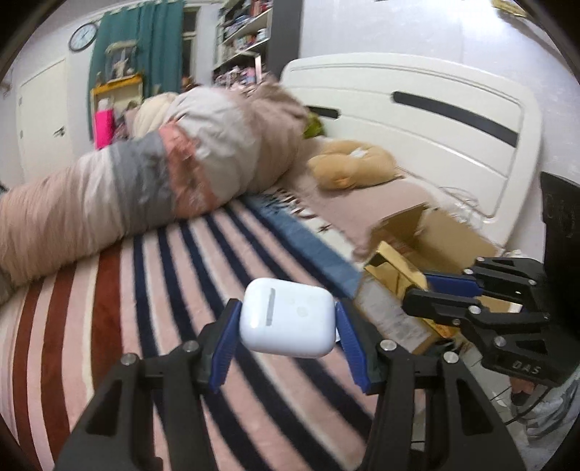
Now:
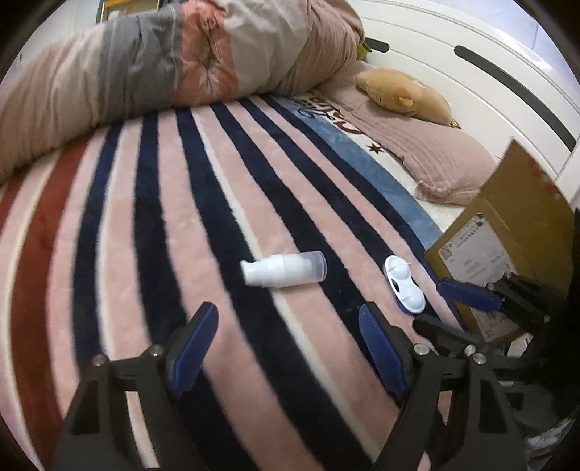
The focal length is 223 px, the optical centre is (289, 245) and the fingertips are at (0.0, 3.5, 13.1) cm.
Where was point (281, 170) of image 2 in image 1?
[254, 267]
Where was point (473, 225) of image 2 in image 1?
[367, 281]
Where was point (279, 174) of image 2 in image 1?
[253, 270]
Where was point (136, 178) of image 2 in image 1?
[165, 283]
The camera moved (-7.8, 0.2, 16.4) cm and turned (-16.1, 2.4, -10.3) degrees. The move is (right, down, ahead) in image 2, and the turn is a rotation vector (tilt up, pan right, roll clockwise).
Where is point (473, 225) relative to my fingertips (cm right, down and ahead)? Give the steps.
Match in image 1: (367, 281)
Lens distortion: too large to triangulate
Depth ≈ 16.1 cm
Right of the camera ≈ 18.1 cm
Down from the camera ≈ -2.0 cm
Offset = (right, down, depth) − fingertips = (18.1, -2.0, 16.1) − (0.0, 3.5, 13.1) = (18.1, -5.5, 3.0) cm
Would closing now pinch that exact spot? no
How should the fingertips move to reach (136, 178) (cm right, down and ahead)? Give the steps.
Match in image 1: (165, 283)
Lens distortion: too large to triangulate
Depth ≈ 20.9 cm
Right of the camera ≈ -18.1 cm
Down from the camera ≈ -7.9 cm
Offset = (right, down, depth) − fingertips = (-18.1, -7.9, 20.9) − (0.0, 3.5, 13.1) = (-18.1, -11.4, 7.8) cm
Would closing now pinch that exact spot? no
